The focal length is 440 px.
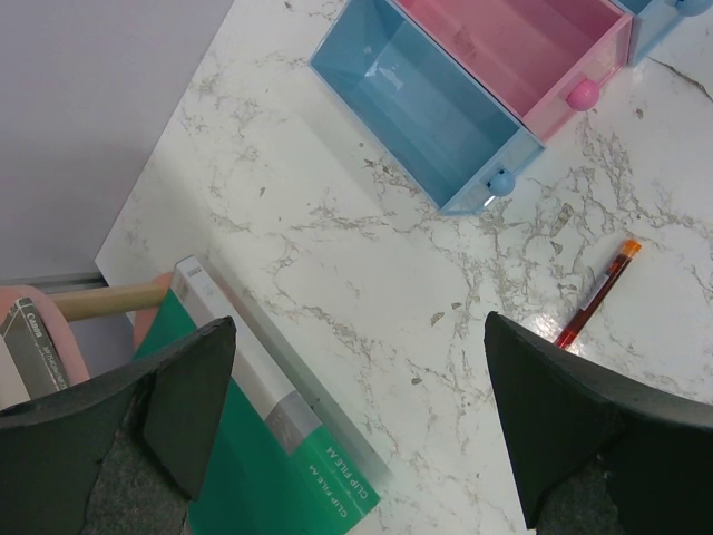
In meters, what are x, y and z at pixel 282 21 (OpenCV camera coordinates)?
(-0.081, -0.250, 0.438)

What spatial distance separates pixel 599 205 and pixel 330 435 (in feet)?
0.977

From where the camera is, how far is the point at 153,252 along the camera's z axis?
0.563m

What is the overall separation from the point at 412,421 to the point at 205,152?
1.219 ft

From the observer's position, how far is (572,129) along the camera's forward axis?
0.317 meters

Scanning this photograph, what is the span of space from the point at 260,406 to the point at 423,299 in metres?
0.193

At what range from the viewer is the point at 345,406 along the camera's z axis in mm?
432

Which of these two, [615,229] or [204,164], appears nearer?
[615,229]

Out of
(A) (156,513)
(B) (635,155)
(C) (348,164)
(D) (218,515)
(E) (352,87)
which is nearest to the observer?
(A) (156,513)

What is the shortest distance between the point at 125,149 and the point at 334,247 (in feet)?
0.997

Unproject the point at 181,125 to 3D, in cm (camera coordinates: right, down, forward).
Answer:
(-21.8, -17.2, 52.0)

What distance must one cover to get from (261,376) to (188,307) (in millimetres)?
121

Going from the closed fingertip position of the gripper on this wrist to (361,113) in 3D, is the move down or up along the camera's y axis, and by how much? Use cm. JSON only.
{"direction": "up", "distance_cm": 14.0}

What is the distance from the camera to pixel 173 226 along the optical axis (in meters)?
0.540

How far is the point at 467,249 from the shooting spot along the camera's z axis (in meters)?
0.361

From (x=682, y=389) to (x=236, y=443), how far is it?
15.61 inches

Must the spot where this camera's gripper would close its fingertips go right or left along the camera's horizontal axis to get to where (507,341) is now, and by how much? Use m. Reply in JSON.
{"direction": "right", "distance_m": 0.043}

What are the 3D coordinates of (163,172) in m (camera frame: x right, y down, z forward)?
(-0.249, -0.121, 0.542)

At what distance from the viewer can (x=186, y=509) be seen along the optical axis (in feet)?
0.356

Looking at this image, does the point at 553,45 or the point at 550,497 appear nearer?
the point at 550,497

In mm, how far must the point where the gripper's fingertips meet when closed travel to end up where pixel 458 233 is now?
235

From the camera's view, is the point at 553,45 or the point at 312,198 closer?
the point at 553,45

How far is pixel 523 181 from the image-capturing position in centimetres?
33.6

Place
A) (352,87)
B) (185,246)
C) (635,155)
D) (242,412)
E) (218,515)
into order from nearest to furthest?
1. (635,155)
2. (352,87)
3. (242,412)
4. (218,515)
5. (185,246)

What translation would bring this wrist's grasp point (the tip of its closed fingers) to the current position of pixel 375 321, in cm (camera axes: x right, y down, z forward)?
(1.4, 3.0, 26.0)

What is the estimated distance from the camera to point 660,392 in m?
0.081

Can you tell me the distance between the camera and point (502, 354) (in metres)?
0.128
